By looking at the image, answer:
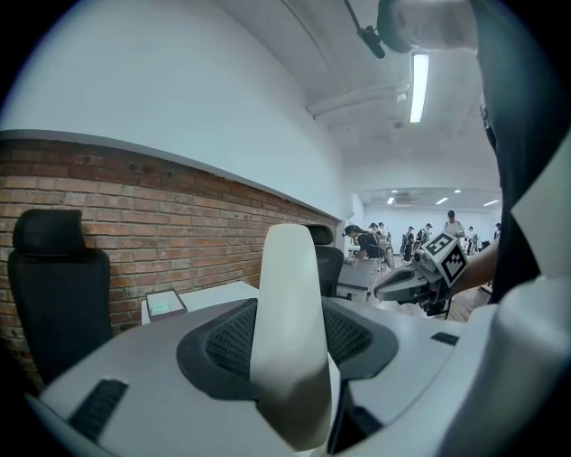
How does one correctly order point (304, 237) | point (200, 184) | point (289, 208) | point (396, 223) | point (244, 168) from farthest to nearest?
point (396, 223), point (289, 208), point (244, 168), point (200, 184), point (304, 237)

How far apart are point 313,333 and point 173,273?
82.8 cm

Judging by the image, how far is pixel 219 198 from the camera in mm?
836

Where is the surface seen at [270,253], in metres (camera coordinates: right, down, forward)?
(-0.013, 0.021, 0.113)

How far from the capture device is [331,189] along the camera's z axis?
7.333 ft

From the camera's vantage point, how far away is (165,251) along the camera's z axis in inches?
22.44

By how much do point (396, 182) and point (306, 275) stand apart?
3.345 metres

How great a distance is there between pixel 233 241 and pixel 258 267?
1.109ft

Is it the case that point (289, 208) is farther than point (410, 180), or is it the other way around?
point (410, 180)

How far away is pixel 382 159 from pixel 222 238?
3402 millimetres

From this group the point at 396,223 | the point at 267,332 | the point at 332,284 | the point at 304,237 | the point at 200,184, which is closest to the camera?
the point at 267,332

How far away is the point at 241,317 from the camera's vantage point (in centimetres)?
7.2

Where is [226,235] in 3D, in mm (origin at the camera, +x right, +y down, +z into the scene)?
(-397, 45, 882)

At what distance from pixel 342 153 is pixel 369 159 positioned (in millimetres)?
673

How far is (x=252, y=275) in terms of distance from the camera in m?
1.056

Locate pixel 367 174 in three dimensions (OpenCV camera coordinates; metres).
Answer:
(1.819, -1.206, 2.658)

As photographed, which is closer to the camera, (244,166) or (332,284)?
(244,166)

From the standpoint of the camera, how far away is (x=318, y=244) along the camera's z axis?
37.76 inches

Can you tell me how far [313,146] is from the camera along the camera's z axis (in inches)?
66.74

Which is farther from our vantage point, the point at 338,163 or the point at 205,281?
the point at 338,163

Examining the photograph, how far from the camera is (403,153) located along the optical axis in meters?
2.174

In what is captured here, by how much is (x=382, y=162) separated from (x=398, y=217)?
307.6cm

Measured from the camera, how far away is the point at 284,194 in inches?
47.25
